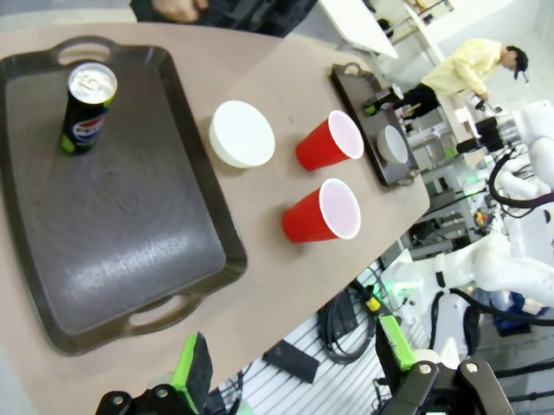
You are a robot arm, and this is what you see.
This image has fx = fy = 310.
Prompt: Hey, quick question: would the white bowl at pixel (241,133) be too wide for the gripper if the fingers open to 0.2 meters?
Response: No.

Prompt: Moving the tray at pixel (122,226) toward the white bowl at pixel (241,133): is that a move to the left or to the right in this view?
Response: Right.

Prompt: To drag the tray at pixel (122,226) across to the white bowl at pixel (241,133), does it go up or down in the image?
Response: Up.

